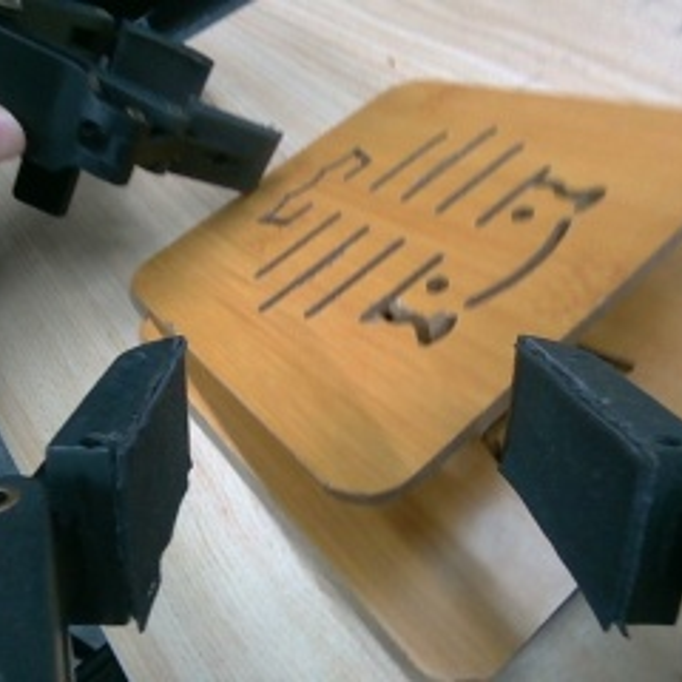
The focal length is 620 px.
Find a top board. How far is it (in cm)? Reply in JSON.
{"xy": [450, 271], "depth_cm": 15.5}
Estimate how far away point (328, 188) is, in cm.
20.8
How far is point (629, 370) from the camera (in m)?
0.166
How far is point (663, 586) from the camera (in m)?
0.070
